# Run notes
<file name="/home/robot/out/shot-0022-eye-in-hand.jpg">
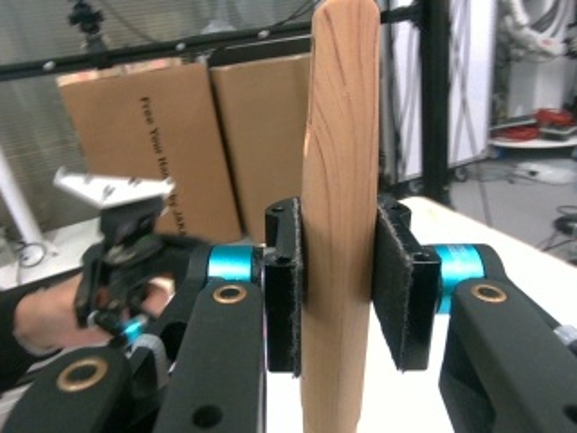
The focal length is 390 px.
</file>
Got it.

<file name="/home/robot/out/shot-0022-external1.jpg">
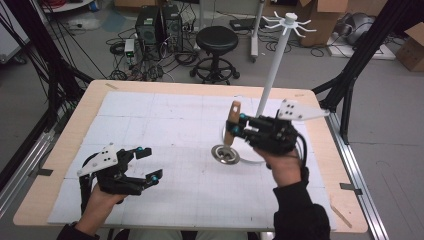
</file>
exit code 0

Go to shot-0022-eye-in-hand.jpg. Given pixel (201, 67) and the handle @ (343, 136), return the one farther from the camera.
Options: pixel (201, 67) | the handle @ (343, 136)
pixel (201, 67)

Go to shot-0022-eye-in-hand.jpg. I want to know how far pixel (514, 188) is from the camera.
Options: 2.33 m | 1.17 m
2.33 m

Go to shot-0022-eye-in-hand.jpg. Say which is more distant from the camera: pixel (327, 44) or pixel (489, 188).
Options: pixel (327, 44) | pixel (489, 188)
pixel (489, 188)

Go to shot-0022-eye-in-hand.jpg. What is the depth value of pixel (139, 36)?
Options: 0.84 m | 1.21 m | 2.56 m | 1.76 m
2.56 m

